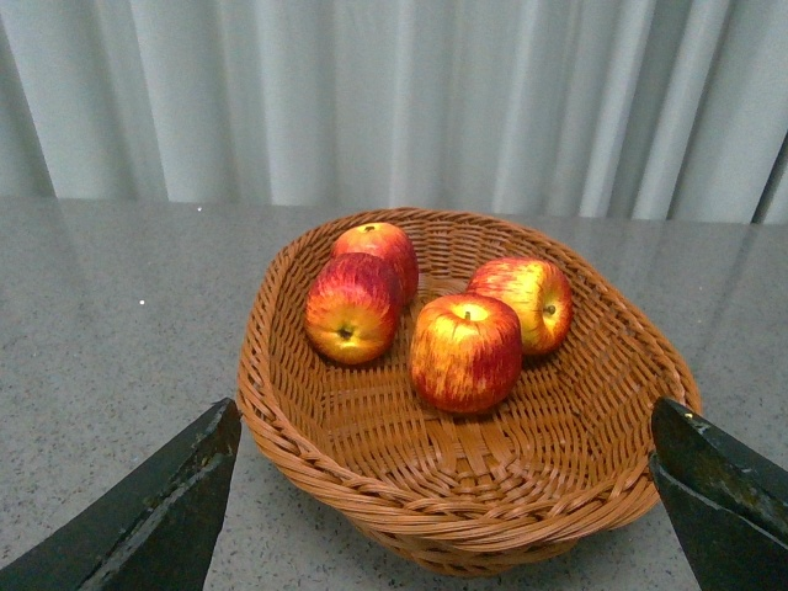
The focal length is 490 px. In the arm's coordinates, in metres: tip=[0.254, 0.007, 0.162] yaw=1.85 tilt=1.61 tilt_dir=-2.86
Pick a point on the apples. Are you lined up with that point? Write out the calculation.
Apples: pixel (466, 353)
Spot straight below the gripper: below the picture
Gap right in the picture ≈ 0.033 m
Gap up in the picture ≈ 0.145 m
Picture right, in the arm's axes = (cos(yaw), sin(yaw)) = (cos(1.85), sin(1.85)) = (-0.276, 0.961)
Picture up, in the arm's axes = (-sin(yaw), cos(yaw)) = (-0.961, -0.276)
Move = gap right · picture right + gap up · picture up = 0.033 · (-0.276, 0.961) + 0.145 · (-0.961, -0.276) = (-0.148, -0.008) m
Target = tip + move = (0.254, 0.007) + (-0.148, -0.008) = (0.106, -0.001) m
Distance to move = √((-0.148)² + (-0.008)²) = 0.148 m
Lined up (within 0.02 m)? 0.148 ≥ 0.02, so no
